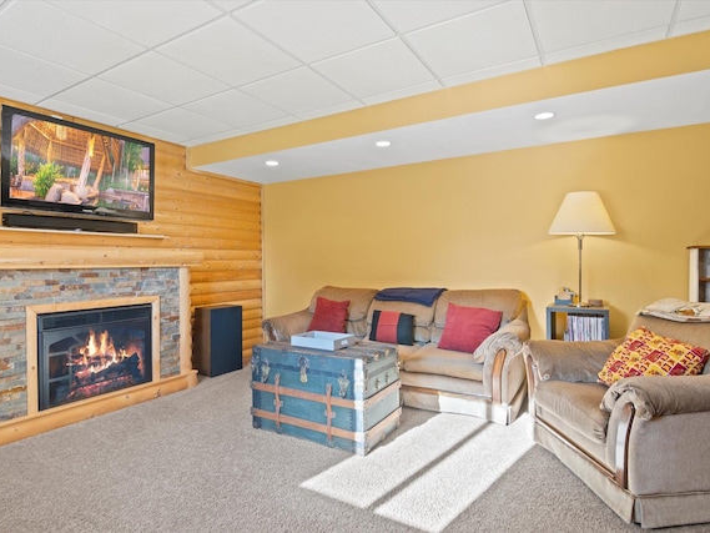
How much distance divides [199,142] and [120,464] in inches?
124

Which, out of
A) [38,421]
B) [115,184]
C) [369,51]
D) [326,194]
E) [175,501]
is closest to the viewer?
[175,501]

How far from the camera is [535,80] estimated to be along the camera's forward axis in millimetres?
2771

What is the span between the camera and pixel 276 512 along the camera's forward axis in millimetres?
2032

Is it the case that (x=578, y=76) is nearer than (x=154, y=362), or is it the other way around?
(x=578, y=76)

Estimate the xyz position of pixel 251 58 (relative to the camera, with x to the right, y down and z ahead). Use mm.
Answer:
(-647, -1300, 2597)

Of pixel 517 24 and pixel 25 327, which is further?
pixel 25 327

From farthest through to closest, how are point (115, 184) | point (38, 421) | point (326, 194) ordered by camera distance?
1. point (326, 194)
2. point (115, 184)
3. point (38, 421)

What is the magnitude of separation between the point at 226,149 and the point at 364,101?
67.4 inches

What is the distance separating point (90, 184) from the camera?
3547 millimetres

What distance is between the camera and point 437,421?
10.4 ft

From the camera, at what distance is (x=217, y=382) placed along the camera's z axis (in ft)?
13.9

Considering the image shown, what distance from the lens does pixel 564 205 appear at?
3.46 m

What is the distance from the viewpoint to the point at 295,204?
5.35 m

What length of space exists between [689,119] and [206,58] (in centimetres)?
351

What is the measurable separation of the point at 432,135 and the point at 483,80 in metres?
0.64

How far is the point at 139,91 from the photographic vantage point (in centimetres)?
308

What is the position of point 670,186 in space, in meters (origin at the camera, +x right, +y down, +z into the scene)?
(2.56, -0.65, 3.40)

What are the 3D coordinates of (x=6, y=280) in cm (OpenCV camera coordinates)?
(-240, 9, 286)

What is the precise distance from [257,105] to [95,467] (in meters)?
2.77

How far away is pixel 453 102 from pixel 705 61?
1.43 meters

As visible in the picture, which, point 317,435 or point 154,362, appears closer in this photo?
point 317,435

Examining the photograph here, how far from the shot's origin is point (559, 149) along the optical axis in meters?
3.79
